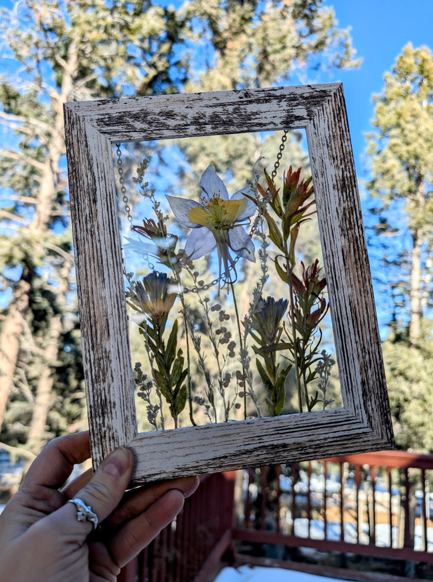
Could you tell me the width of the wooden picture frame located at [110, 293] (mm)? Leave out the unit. 162
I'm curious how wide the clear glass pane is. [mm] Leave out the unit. 115
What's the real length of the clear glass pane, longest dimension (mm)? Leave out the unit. 164
